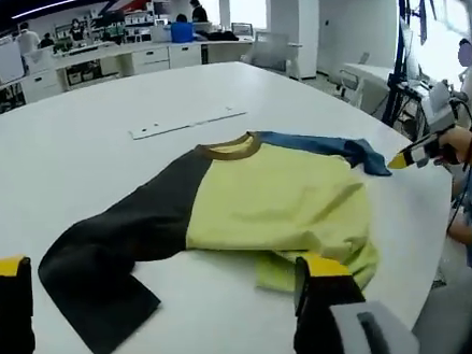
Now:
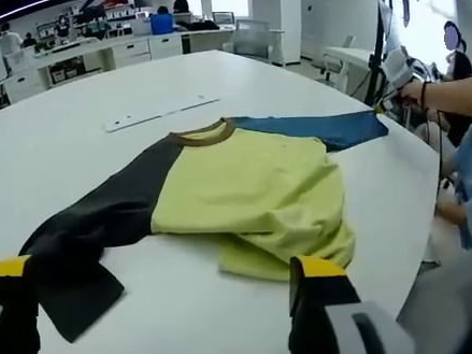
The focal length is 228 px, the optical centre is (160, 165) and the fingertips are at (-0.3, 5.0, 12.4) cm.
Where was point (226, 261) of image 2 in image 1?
[264, 279]
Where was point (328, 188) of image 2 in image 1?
[355, 206]
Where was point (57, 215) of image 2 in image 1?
[83, 223]
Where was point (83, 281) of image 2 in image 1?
[115, 295]
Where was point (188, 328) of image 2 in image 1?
[225, 345]
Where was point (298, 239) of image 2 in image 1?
[330, 256]
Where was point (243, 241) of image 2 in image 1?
[281, 259]
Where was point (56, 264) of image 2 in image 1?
[87, 275]
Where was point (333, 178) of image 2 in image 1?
[359, 196]
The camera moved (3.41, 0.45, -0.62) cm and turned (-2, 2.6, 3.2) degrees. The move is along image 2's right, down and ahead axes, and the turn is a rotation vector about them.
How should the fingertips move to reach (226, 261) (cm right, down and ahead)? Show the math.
In image 1: (264, 279)
Lens distortion: too large to triangulate
Estimated depth ≈ 21.5 cm
Right of the camera ≈ 6.9 cm
Down from the camera ≈ 9.9 cm
Offset = (right, down, depth) − fingertips = (6.9, 9.9, 21.5) − (-0.3, 5.0, 12.4) = (7.2, 4.9, 9.1) cm
Between the fingers? no
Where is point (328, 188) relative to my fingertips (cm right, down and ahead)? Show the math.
In image 1: (355, 206)
Lens distortion: too large to triangulate
Estimated depth ≈ 23.3 cm
Right of the camera ≈ 21.6 cm
Down from the camera ≈ 3.0 cm
Offset = (right, down, depth) − fingertips = (21.6, 3.0, 23.3) − (-0.3, 5.0, 12.4) = (21.9, -2.0, 10.9) cm
Between the fingers? no
